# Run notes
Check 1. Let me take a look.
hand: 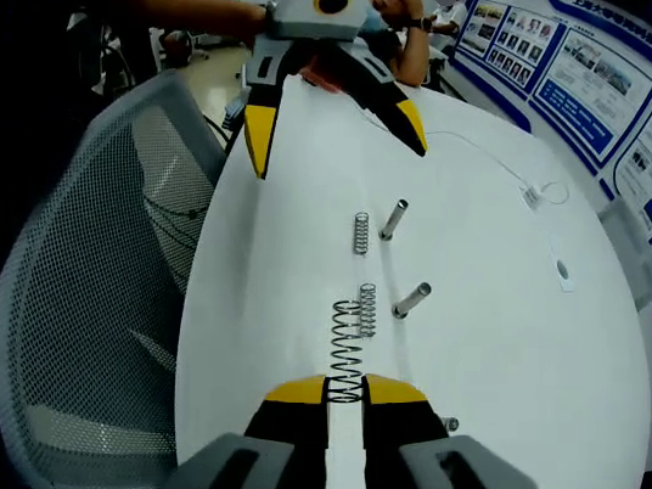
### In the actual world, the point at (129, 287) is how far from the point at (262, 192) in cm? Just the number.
19.8

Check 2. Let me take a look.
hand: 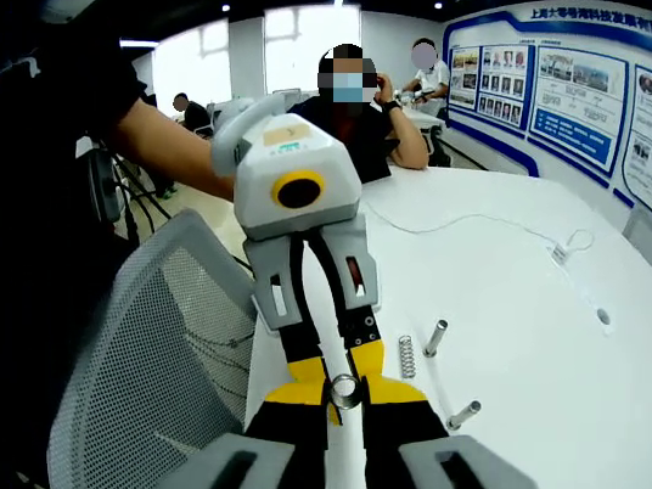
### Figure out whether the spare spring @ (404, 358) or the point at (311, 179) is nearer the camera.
point at (311, 179)

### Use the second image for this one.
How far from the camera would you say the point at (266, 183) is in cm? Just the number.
12.2

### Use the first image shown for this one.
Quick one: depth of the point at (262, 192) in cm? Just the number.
31.3

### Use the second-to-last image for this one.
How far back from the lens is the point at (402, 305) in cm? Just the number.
23.3

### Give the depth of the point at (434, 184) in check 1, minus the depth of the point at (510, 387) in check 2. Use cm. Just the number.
17.2

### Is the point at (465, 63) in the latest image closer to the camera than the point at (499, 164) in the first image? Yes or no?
no

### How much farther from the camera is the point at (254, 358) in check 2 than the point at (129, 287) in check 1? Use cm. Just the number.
6.8

